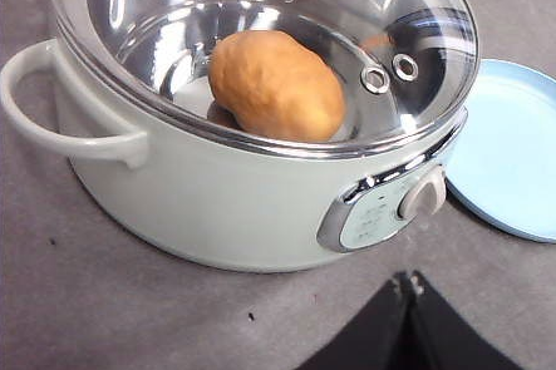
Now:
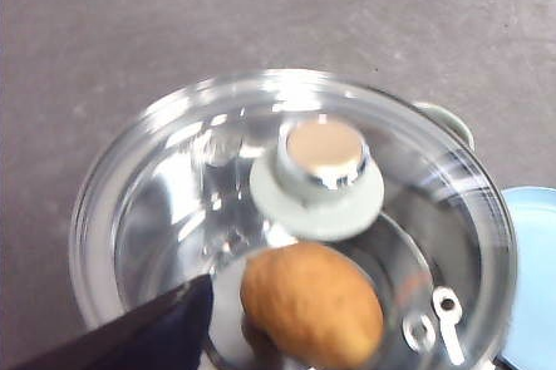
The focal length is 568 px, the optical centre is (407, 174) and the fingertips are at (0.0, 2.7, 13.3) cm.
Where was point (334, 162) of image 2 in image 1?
out of view
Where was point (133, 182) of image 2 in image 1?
out of view
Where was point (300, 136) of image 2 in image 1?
out of view
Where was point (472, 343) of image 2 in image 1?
[429, 116]
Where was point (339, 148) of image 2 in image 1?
out of view
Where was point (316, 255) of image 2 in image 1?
[286, 40]
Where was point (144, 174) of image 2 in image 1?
out of view
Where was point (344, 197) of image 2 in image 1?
out of view
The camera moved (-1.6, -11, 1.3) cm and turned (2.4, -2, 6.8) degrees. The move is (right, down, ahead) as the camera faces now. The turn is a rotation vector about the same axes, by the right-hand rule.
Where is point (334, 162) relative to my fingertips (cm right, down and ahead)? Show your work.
Same point in image 1: out of view, so can't triangulate
Depth by eye ≈ 28.3 cm
Right of the camera = (x - centre x) * depth / focal length = (334 - 407) * 28.3 / 568 = -3.6 cm
Down from the camera = (y - centre y) * depth / focal length = (162 - 174) * 28.3 / 568 = -0.6 cm
From the fingertips = (right, down, depth) - fingertips = (-3.6, -0.6, 28.3) - (0.0, 2.7, 13.3) = (-3.6, -3.3, 15.0) cm
Would the fingertips close on that exact spot? no
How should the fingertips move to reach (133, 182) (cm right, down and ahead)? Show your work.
Same point in image 1: out of view, so can't triangulate
Depth by eye ≈ 31.4 cm
Right of the camera ≈ -15.0 cm
Down from the camera ≈ 0.4 cm
From the fingertips = (right, down, depth) - fingertips = (-15.0, 0.4, 31.4) - (0.0, 2.7, 13.3) = (-15.0, -2.3, 18.1) cm
Would the fingertips close on that exact spot? no
